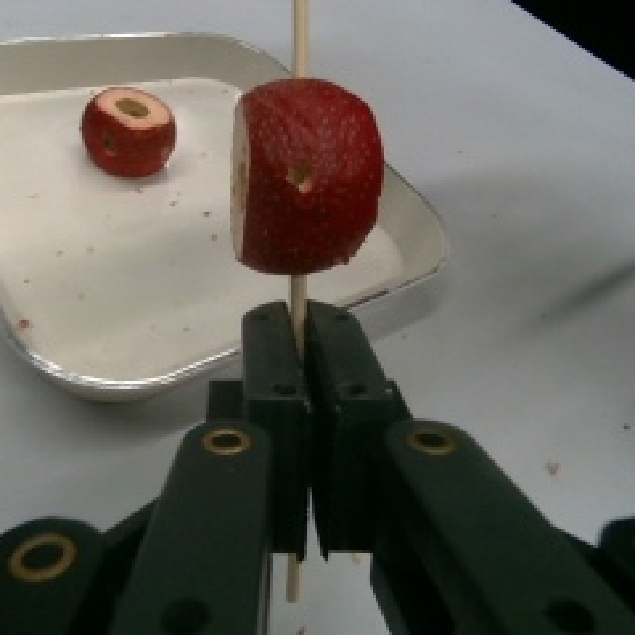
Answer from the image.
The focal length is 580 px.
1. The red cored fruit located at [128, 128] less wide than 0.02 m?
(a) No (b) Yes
(a) No
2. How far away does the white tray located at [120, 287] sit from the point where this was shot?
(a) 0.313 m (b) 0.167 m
(b) 0.167 m
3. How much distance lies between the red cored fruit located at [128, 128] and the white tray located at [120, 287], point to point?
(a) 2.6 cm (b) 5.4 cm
(b) 5.4 cm
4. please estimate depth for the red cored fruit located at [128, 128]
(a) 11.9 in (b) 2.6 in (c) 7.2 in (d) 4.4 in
(c) 7.2 in
